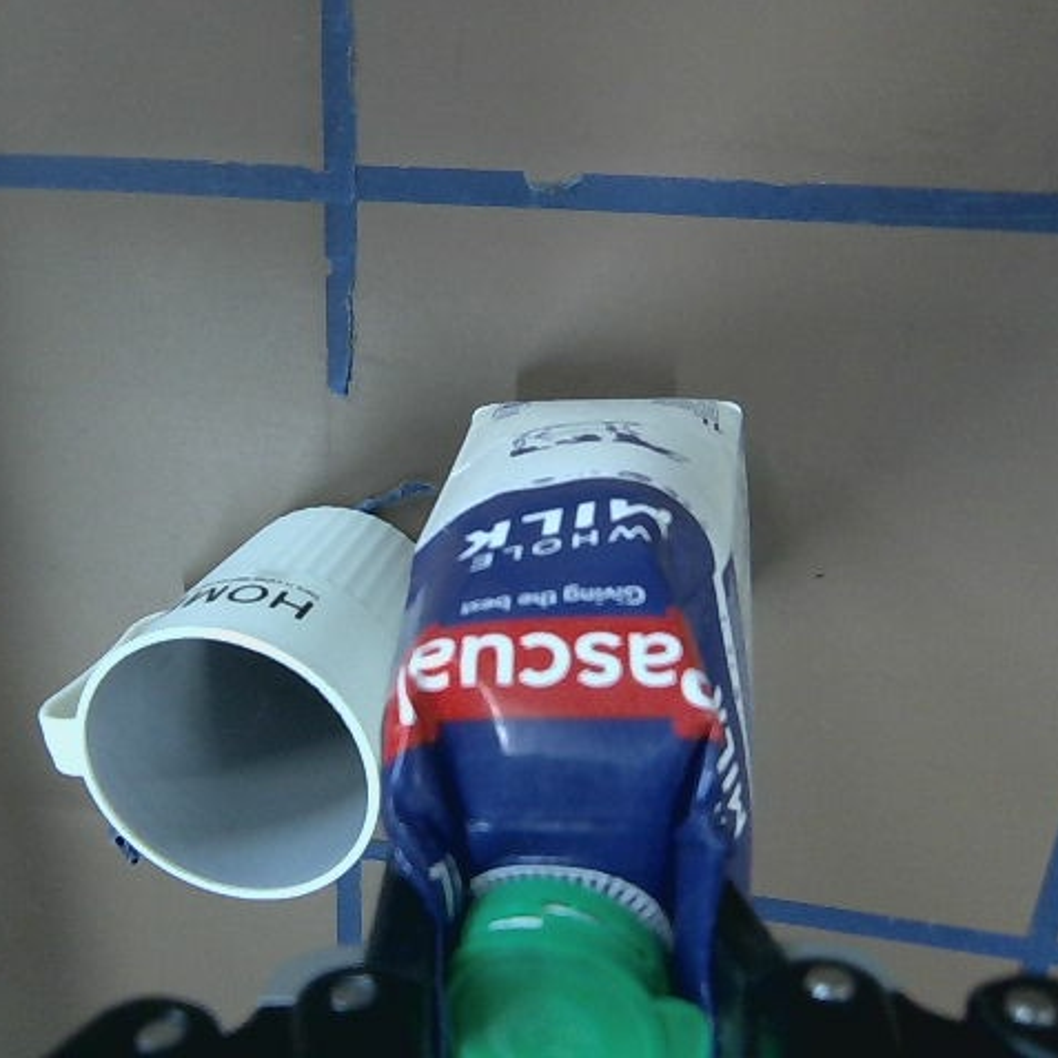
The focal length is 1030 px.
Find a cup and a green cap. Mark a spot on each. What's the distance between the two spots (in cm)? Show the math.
Cup: pixel (220, 735), depth ≈ 32.4 cm
Green cap: pixel (555, 968), depth ≈ 12.0 cm
Offset in the image plane ≈ 9.0 cm
Depth offset = 32.4 - 12.0 = 20.4 cm
Total distance = sqrt(offset in the image plane^2 + depth offset^2) = sqrt(9.0^2 + 20.4^2) = 22.3 cm
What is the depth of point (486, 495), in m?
0.19
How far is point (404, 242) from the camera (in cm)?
30.4
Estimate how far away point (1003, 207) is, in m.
0.27
